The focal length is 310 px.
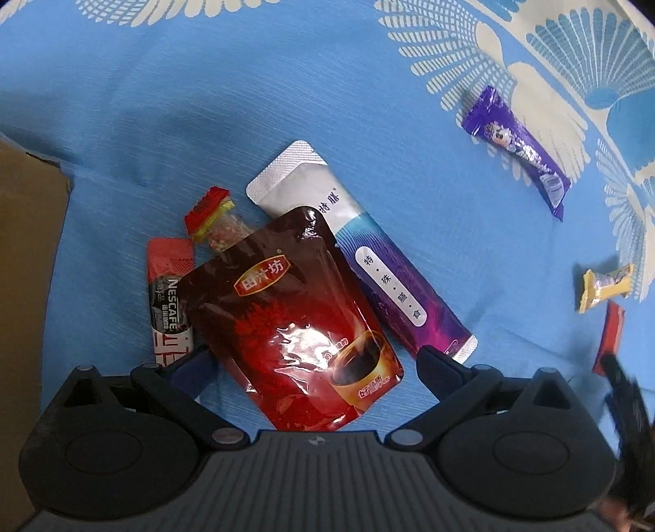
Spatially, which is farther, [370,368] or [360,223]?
[360,223]

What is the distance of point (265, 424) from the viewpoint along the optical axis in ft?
0.461

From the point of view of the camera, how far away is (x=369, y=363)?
0.125 metres

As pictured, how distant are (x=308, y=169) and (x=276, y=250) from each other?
0.049m

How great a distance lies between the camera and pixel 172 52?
0.438 feet

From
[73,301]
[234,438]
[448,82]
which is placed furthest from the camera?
[448,82]

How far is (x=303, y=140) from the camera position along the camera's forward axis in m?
0.145

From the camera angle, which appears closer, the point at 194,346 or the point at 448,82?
the point at 194,346

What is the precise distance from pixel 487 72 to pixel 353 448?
0.265 metres

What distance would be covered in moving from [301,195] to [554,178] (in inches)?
8.05

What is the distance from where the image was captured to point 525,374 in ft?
0.581

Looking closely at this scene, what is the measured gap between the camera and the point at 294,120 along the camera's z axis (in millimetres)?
147

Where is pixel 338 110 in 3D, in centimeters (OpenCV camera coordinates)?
(1.0, -9.0, 15.2)

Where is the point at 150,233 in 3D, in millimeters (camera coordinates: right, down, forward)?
(-83, -19, 132)

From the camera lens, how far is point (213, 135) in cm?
13.8

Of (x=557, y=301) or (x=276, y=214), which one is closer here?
(x=276, y=214)

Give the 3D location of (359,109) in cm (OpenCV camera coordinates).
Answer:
(2.2, -9.3, 15.4)

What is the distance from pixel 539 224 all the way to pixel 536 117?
0.101m

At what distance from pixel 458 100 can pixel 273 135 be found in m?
0.131

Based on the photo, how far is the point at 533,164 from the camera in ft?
0.594

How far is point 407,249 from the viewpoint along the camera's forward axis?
157 mm

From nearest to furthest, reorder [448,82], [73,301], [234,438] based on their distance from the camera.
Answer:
1. [234,438]
2. [73,301]
3. [448,82]

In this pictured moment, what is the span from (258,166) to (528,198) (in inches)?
7.37
